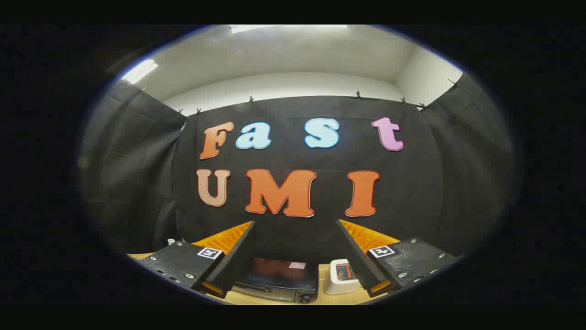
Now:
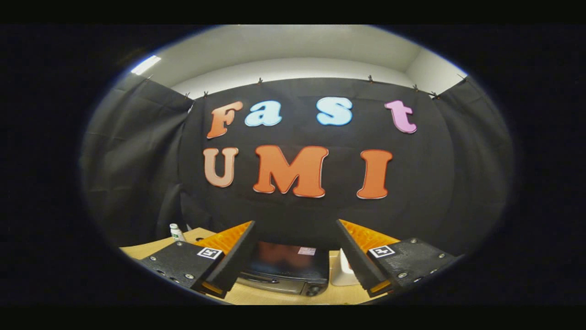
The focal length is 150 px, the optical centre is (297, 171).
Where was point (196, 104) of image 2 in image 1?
[189, 121]
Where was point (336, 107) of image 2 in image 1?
[324, 128]
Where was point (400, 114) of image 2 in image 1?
[387, 132]
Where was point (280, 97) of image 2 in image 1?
[270, 118]
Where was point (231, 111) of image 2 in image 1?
[223, 131]
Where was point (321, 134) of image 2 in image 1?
[309, 156]
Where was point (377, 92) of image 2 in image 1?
[364, 110]
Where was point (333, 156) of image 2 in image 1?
[321, 179]
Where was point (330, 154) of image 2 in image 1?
[318, 177]
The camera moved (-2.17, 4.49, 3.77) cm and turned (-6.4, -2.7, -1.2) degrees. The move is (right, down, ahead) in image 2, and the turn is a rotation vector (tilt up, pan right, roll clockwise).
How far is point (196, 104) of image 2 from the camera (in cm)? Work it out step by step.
Match in image 1: (189, 121)
Lens distortion: too large to triangulate
Estimated depth: about 107.0 cm
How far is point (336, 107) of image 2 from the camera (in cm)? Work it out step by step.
Match in image 1: (324, 128)
Lens distortion: too large to triangulate
Estimated depth: about 80.7 cm
